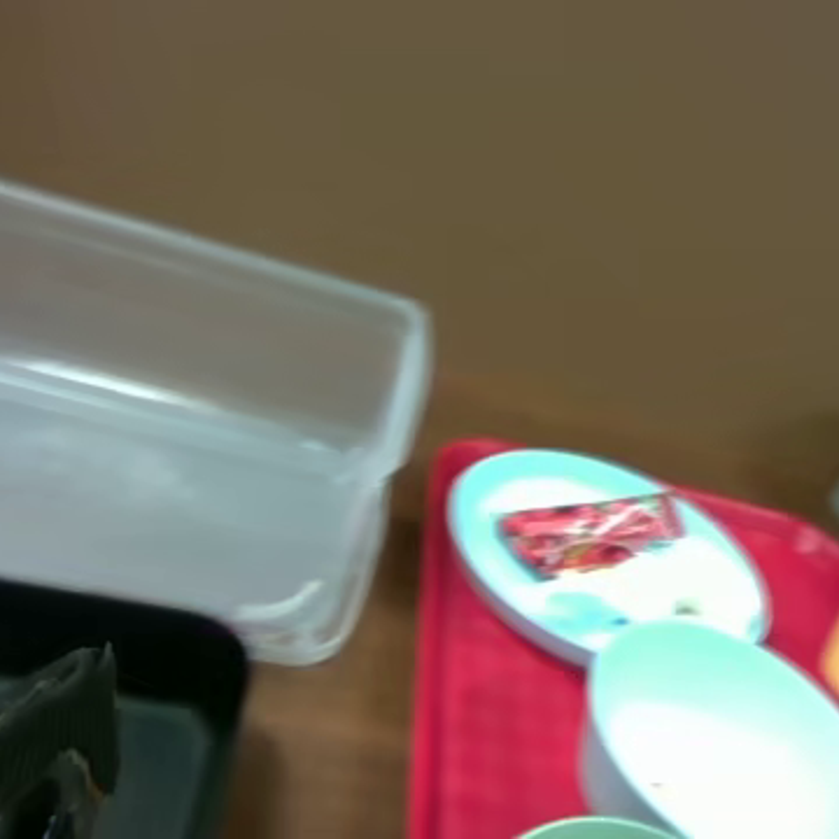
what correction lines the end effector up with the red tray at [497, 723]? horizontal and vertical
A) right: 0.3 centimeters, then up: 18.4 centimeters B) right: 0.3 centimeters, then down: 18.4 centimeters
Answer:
B) right: 0.3 centimeters, then down: 18.4 centimeters
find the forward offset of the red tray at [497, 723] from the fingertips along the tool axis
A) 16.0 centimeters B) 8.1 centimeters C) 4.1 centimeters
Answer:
A) 16.0 centimeters
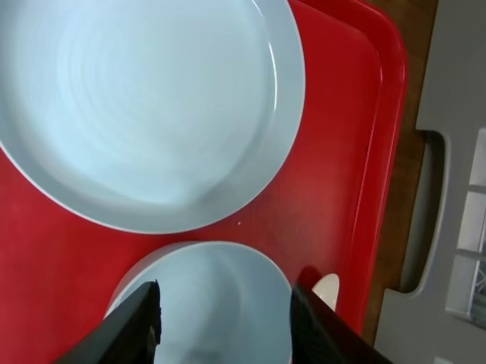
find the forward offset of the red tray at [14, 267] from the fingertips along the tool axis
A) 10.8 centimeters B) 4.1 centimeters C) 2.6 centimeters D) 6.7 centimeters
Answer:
D) 6.7 centimeters
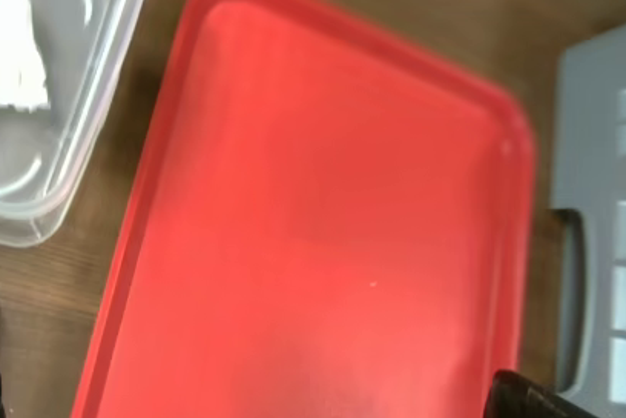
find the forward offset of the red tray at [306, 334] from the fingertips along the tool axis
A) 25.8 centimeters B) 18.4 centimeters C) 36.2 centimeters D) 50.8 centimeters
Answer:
B) 18.4 centimeters
